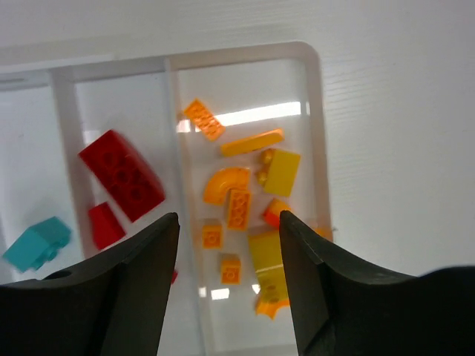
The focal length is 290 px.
Q: If the picture were reflected across its vertical centre line, is the orange curved lego at (234,177) then to the left or right of the large teal brick at (38,244)?
A: left
Q: Does a band rising from the image's bottom edge touch the orange curved lego at (234,177) before it touches the large teal brick at (38,244)?
A: no
Q: Which vertical edge of the picture, right or left, is furthest from the large teal brick at (38,244)?
A: right
